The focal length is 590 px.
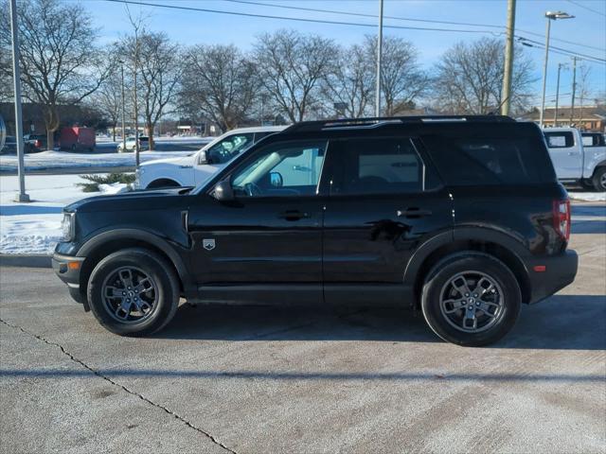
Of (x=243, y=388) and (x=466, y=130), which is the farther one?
(x=466, y=130)

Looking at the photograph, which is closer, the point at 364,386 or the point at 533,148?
the point at 364,386

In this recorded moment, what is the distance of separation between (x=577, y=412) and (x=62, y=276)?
173 inches

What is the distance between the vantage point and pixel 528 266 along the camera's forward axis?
201 inches

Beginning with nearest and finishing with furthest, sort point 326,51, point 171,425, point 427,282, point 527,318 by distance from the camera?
point 171,425 → point 427,282 → point 527,318 → point 326,51

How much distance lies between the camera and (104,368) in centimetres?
471

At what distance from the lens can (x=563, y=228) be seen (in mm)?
5152

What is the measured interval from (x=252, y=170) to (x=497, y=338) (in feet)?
8.63

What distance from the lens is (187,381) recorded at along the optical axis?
4461 mm

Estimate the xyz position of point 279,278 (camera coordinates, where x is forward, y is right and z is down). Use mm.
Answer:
(5254, -205, 457)

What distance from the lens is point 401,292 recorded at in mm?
5191

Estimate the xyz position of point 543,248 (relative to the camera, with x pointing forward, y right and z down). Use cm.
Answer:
(510, 207, 18)

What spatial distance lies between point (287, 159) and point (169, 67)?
4696 centimetres

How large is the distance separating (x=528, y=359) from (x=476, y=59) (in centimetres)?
5019

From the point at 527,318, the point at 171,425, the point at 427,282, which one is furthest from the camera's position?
the point at 527,318

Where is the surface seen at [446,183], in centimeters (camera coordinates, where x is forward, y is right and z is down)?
(519, 126, -39)

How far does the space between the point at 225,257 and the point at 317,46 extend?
156ft

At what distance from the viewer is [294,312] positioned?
6.29 metres

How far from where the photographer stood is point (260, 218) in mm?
5199

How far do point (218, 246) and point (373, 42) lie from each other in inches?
1767

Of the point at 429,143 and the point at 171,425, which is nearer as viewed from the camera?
the point at 171,425

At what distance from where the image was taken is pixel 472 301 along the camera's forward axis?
17.0 feet

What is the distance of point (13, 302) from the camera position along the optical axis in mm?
6742
